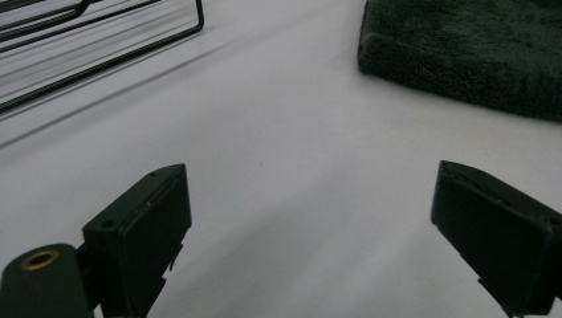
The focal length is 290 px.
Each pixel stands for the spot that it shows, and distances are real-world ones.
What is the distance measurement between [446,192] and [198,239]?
0.106 meters

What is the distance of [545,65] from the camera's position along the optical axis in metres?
0.190

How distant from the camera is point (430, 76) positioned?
19.2cm

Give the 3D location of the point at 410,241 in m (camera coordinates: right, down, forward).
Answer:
(0.063, 0.041, 0.141)

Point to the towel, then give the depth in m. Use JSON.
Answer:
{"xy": [464, 53], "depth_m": 0.192}

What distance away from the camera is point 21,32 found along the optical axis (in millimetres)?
204

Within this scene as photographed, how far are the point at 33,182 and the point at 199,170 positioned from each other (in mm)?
84

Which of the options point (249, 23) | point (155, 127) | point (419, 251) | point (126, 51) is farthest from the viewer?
point (249, 23)

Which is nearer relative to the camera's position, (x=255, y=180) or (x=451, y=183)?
(x=451, y=183)

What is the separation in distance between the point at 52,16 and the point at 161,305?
0.762ft

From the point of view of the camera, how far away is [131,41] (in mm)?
209

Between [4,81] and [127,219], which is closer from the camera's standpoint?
[127,219]

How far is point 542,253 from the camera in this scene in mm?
60

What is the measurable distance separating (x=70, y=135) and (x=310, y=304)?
15.9cm

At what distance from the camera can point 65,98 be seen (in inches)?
6.99

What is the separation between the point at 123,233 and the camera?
0.061 m

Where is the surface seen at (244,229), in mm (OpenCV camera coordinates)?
(-18, 34, 140)

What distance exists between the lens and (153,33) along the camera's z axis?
0.215 m
